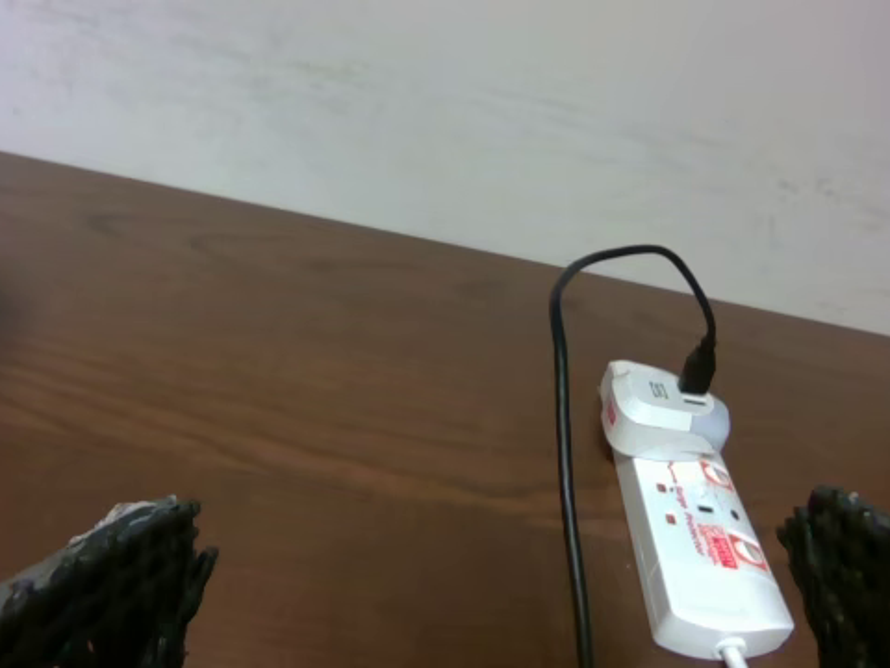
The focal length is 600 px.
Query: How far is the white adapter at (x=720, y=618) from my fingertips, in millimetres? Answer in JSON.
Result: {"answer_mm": 217}
